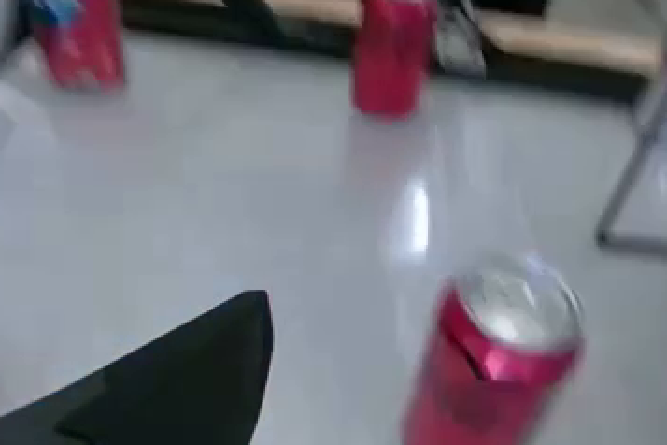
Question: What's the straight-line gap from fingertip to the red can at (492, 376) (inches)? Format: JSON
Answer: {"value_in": 5.6}

